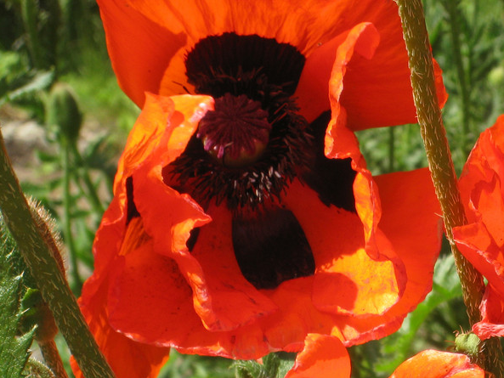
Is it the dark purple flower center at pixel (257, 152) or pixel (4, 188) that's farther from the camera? the dark purple flower center at pixel (257, 152)
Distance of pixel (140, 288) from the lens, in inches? around 18.4 inches
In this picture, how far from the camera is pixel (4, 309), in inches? around 16.7 inches
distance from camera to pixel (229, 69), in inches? around 20.2 inches
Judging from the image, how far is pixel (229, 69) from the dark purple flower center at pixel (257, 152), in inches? around 1.3 inches
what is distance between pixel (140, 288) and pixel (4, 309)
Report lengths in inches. around 2.2 inches
